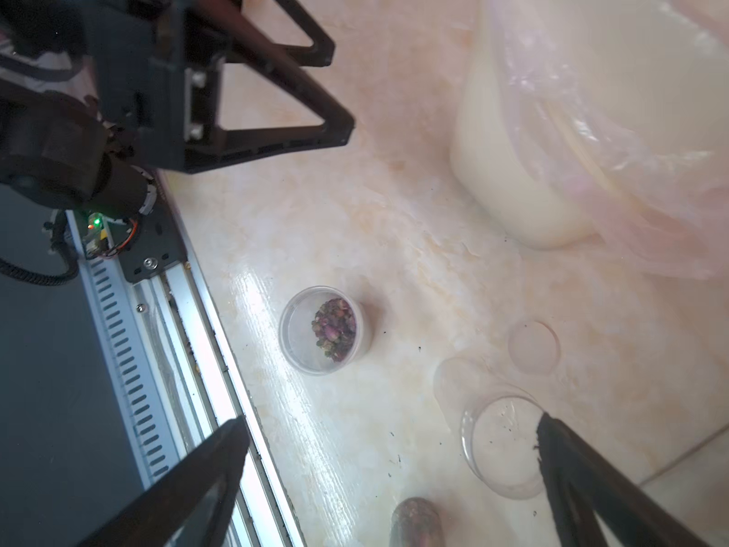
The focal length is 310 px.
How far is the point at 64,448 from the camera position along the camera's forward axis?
1.234ft

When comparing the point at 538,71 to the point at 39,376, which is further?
the point at 39,376

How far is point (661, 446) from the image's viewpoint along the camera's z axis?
307 mm

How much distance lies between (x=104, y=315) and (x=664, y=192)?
0.53 meters

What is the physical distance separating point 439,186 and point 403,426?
27.0 centimetres

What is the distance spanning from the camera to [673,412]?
1.020ft

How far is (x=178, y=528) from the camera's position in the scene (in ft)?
0.25

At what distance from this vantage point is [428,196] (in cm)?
38.0

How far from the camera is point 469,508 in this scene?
0.32 meters

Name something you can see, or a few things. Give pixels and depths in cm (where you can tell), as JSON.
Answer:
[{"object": "loose lid", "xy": [535, 348], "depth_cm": 33.7}, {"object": "empty jar", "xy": [502, 441]}]

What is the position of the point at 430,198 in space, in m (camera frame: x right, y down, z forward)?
(0.086, -0.090, 0.380)

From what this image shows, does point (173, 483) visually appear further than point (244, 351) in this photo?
No

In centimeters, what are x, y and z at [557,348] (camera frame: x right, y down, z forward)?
(22.3, 8.0, 33.4)

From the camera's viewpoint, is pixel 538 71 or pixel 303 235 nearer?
pixel 538 71

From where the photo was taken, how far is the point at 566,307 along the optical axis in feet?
1.12

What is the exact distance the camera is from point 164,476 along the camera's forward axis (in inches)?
2.99

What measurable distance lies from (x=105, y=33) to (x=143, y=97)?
2.0 cm

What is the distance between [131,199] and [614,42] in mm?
452
